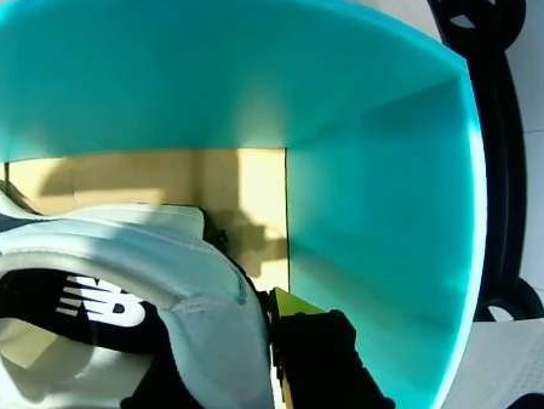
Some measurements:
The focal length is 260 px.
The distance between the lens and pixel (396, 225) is 8.5 cm.
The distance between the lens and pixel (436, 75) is 5.5 cm.
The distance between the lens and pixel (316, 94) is 7.8 cm.
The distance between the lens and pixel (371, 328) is 9.8 cm.
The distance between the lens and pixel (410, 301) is 7.8 cm.
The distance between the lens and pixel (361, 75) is 6.3 cm.
